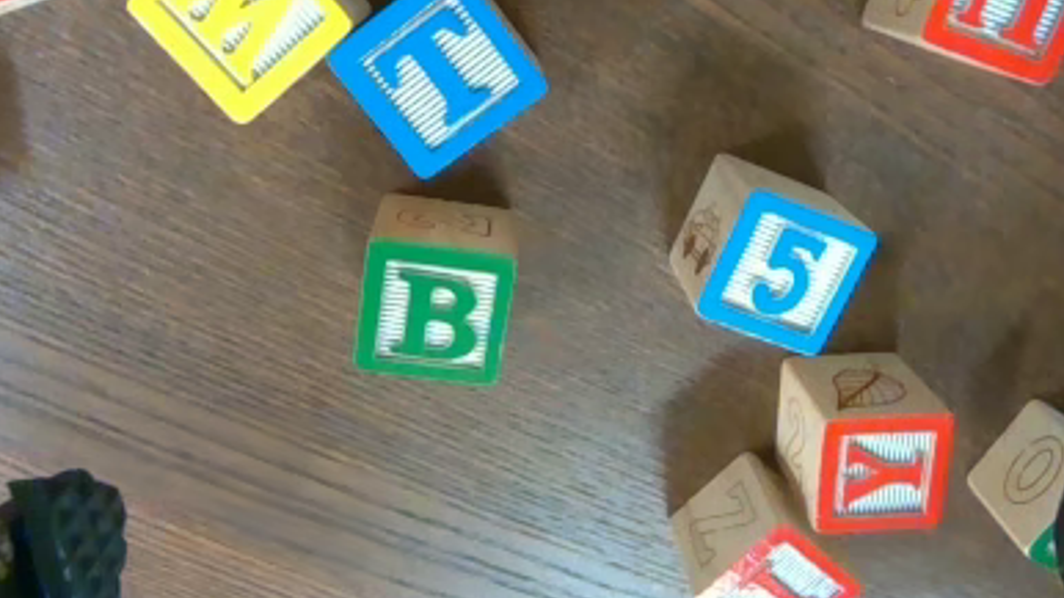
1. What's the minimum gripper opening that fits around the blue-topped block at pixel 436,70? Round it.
approx. 0.03 meters
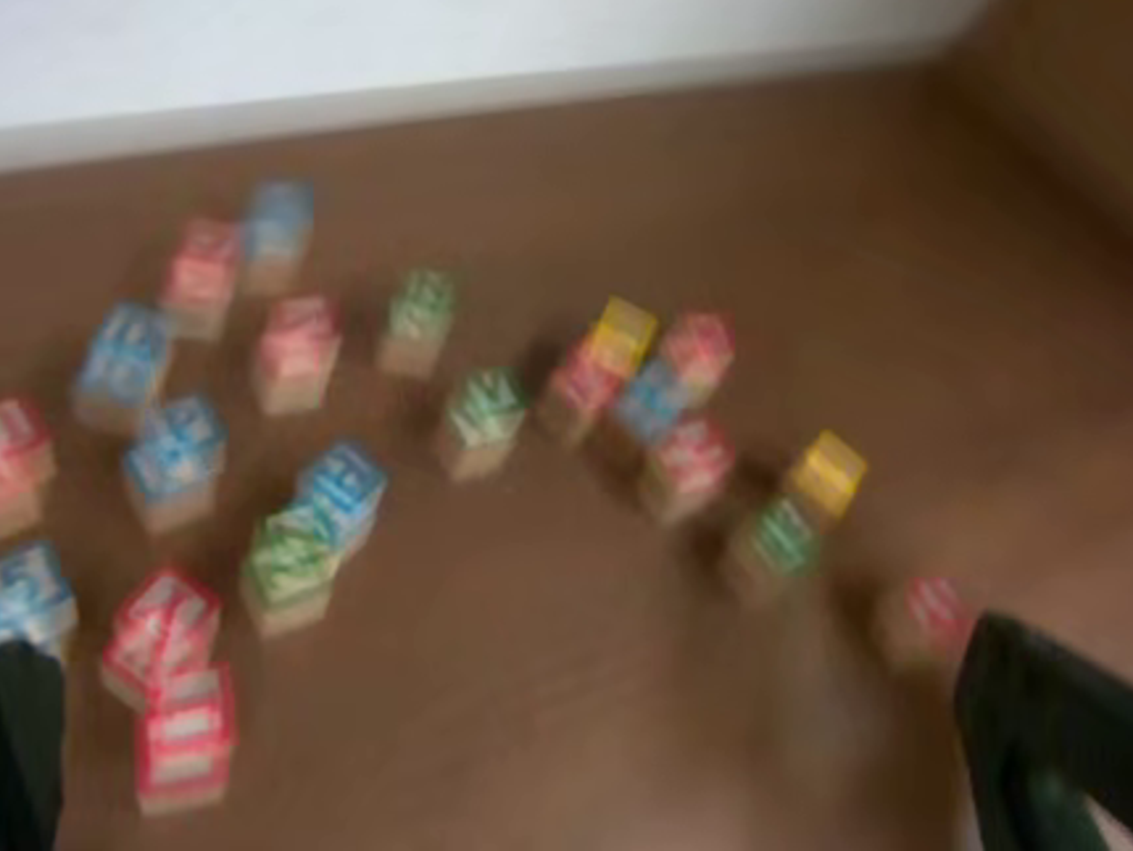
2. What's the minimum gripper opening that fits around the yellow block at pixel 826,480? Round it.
approx. 0.04 meters
